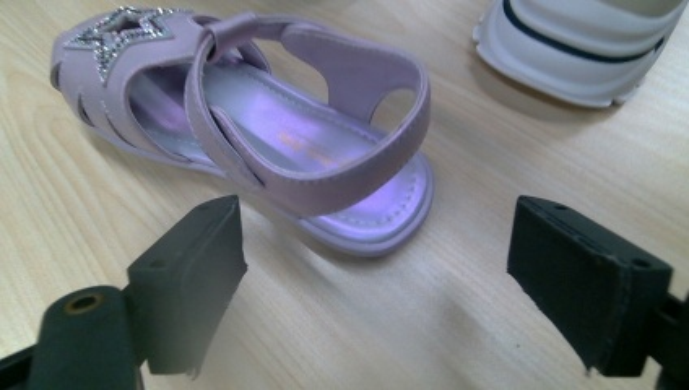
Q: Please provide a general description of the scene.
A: A pale purple sandal with a sparkling ornament near its toe lies on a light wood-grain surface. Two dark gripper fingers are visible towards the bottom and right of the view, and part of a white object with a dark line around it appears at the upper right.
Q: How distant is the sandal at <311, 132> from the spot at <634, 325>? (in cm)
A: Looks like 12.2 centimetres.
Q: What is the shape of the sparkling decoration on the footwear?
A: The decoration is shaped like a five-pointed star.
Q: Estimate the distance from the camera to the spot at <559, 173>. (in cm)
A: The camera is 15.4 centimetres from the spot at <559, 173>.
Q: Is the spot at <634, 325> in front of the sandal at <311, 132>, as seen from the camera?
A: Yes.
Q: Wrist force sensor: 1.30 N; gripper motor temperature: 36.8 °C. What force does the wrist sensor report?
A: 1.30 N.
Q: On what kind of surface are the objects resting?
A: A light wood-grain surface.
